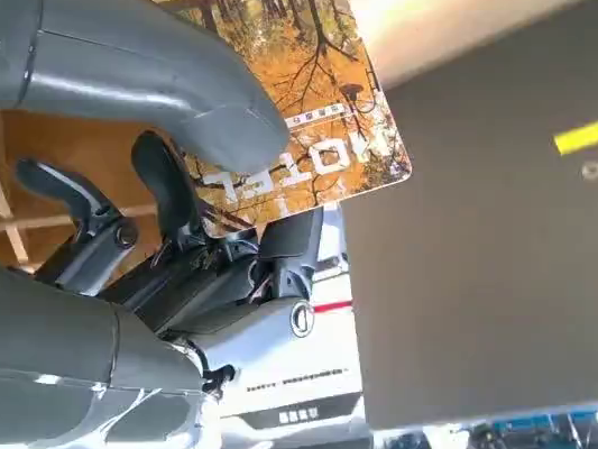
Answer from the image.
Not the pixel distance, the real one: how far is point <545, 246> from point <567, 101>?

Estimated: 9.5 cm.

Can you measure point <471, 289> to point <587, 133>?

Close to 11.2 cm.

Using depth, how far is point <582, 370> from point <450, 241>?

~9.6 cm

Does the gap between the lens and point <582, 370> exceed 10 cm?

yes

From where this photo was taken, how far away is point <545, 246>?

Estimated at 27.2 cm.

